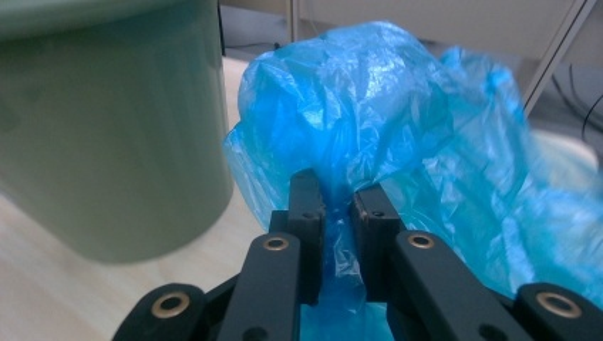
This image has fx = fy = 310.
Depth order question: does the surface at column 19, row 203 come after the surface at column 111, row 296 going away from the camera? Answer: no
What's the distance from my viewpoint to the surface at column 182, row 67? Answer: 6.9 inches
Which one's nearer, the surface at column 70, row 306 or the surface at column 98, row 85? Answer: the surface at column 98, row 85
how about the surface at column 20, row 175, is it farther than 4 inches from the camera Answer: yes
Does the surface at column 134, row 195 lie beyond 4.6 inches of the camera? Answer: yes
